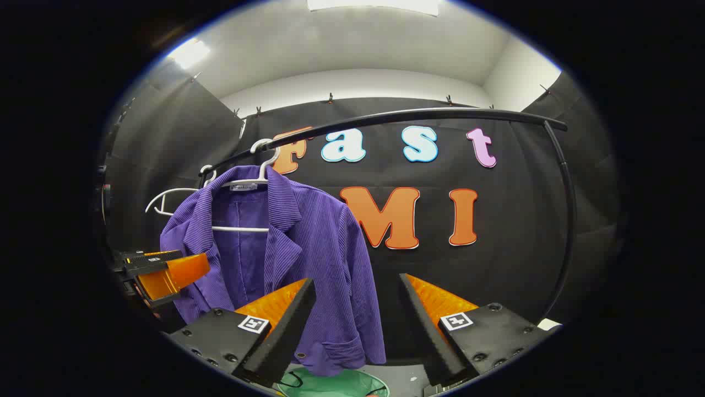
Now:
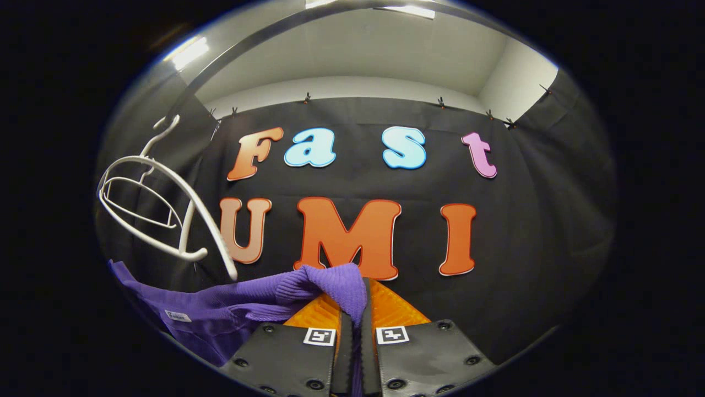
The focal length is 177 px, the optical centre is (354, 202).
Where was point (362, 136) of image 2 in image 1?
[385, 135]
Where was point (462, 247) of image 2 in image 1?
[467, 223]
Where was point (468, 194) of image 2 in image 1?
[471, 181]
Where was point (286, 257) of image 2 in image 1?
hidden
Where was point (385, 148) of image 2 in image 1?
[405, 145]
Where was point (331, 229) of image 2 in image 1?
[368, 210]
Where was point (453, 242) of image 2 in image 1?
[459, 220]
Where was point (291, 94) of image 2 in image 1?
[306, 88]
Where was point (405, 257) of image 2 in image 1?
[424, 231]
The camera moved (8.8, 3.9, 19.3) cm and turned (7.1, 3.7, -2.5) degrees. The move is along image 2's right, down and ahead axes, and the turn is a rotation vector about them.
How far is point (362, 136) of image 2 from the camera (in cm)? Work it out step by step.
Same point in image 1: (385, 135)
Lens distortion: too large to triangulate
Depth ~ 73.0 cm
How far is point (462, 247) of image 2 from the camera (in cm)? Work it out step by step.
Same point in image 1: (467, 223)
Lens distortion: too large to triangulate
Depth ~ 55.9 cm
